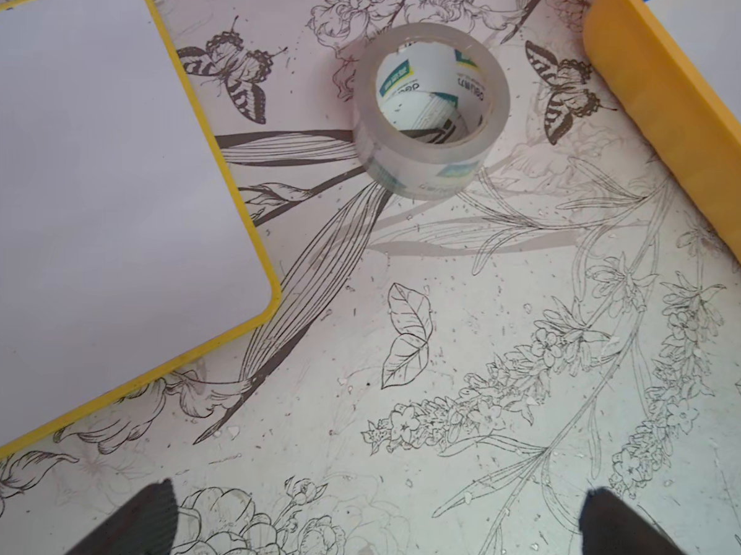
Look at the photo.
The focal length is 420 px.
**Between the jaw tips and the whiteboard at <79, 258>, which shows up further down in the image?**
The jaw tips.

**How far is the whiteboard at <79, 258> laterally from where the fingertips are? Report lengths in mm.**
198 mm to the left.

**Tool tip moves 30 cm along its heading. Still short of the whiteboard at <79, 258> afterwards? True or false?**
False.

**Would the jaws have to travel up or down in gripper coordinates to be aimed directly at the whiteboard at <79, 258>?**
Down.

